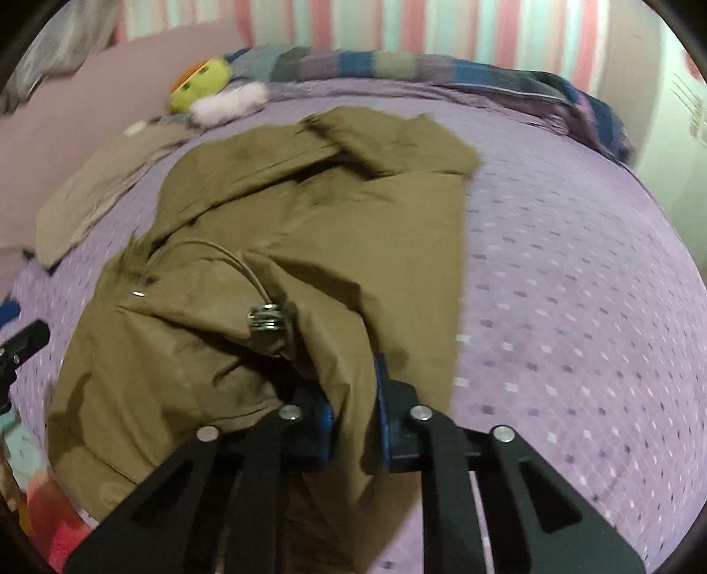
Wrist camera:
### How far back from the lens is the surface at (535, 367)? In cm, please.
about 22.6 centimetres

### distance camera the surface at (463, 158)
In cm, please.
about 40.2 centimetres

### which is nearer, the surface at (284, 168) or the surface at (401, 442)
the surface at (401, 442)

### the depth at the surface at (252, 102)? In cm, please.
about 74.9 centimetres

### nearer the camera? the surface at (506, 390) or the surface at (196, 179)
the surface at (506, 390)

